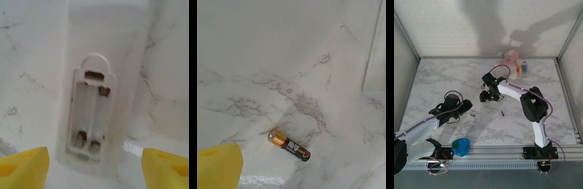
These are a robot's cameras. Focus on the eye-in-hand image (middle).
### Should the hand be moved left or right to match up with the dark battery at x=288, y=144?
Left.

